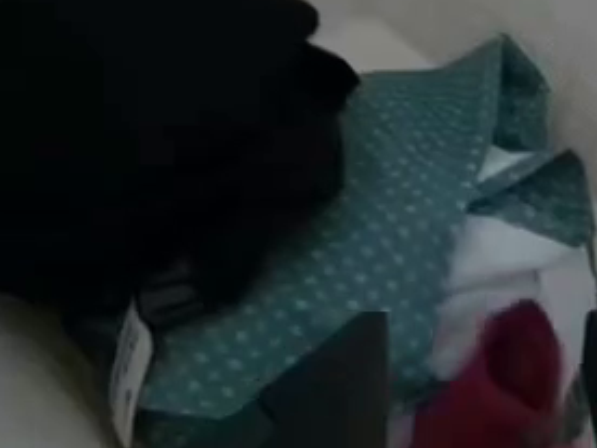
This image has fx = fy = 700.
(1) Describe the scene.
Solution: A dimly lit pile of fabric items fills the view, with a large black one at the upper left partly covering a teal one with pale dots. White fabric shows at the right, and a blurry red item sits near the bottom right. A white tag sticks out at the lower left.
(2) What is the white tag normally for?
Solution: Showing brand, size or care information
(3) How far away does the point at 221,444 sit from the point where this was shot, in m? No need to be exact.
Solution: About 0.07 metres.
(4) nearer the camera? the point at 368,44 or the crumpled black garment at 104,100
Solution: The crumpled black garment at 104,100.
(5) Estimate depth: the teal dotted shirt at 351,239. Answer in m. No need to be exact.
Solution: About 0.26 metres.
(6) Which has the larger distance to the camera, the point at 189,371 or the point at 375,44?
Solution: The point at 375,44.
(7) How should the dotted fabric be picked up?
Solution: Pinch a loose fold and lift gently
